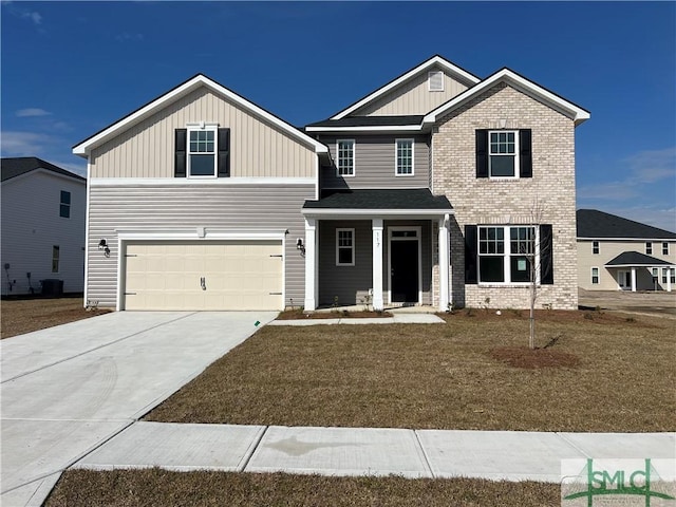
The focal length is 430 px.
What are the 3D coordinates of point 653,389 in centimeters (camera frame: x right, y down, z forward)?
(430, 185, 589)

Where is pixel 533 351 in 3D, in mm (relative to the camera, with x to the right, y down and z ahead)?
(3556, 1773, 7832)

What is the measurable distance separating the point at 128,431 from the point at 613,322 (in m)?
12.3

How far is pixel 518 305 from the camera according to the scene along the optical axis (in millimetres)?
13992

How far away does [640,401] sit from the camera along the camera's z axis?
5391 millimetres

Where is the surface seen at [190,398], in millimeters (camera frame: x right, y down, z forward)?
(-1865, 1838, 5461)

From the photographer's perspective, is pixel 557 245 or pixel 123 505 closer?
pixel 123 505

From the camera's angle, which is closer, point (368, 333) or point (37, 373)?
point (37, 373)

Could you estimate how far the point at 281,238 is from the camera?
14047 millimetres

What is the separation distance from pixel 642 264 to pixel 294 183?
1256 inches

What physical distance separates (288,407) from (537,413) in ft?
9.41

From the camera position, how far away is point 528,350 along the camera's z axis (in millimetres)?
7938

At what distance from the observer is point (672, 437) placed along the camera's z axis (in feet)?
14.4

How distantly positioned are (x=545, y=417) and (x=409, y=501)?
96.1 inches

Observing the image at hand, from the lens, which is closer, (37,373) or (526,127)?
(37,373)

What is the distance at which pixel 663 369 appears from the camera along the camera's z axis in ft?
22.8

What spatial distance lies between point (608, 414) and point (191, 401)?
4.94 m

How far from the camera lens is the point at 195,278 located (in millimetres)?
14109

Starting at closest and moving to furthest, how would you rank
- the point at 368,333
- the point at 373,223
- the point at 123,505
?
the point at 123,505
the point at 368,333
the point at 373,223

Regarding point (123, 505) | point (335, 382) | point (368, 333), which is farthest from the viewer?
point (368, 333)

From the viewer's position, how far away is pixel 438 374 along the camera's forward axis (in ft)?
21.4

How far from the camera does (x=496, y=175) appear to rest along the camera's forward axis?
14219mm

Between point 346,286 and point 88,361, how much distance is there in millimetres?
9053
